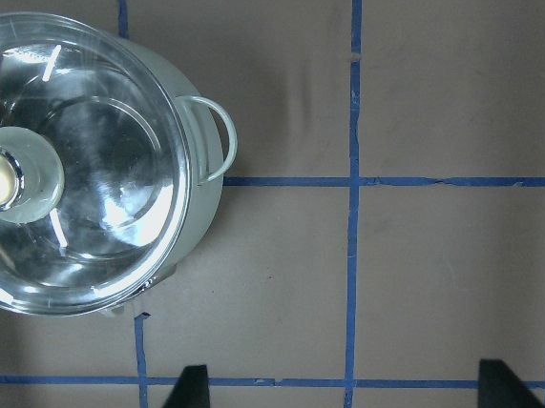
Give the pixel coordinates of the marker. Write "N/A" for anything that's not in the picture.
N/A

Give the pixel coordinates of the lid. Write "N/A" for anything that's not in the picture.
x=95, y=166

